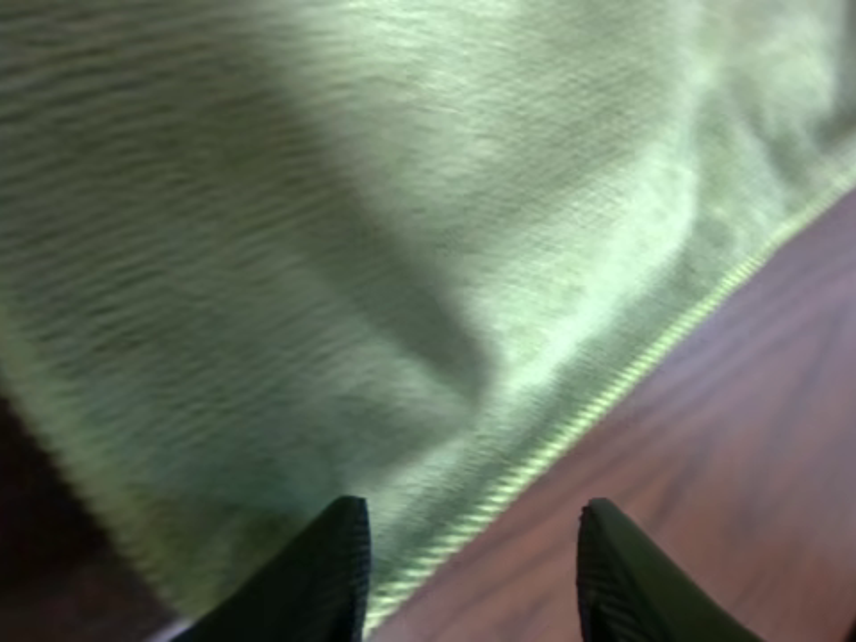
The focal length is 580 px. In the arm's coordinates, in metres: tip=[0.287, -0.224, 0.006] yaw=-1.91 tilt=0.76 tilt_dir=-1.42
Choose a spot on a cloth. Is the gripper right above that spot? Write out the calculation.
Cloth: pixel (323, 238)
Going straight down, the gripper lands at: (415, 499)
Gap right in the picture ≈ -0.016 m
Gap up in the picture ≈ 0.046 m
Picture right, in the arm's axes = (cos(yaw), sin(yaw)) = (cos(-1.91), sin(-1.91)) = (-0.333, -0.943)
Picture up, in the arm's axes = (-sin(yaw), cos(yaw)) = (0.943, -0.333)
Move = gap right · picture right + gap up · picture up = -0.016 · (-0.333, -0.943) + 0.046 · (0.943, -0.333) = (0.049, 0.000) m
New position = tip + move = (0.287, -0.224) + (0.049, 0.000) = (0.336, -0.224) m
Distance to move = √(0.049² + 0.000²) = 0.049 m
Lined up (within 0.02 m)? 0.049 ≥ 0.02, so no
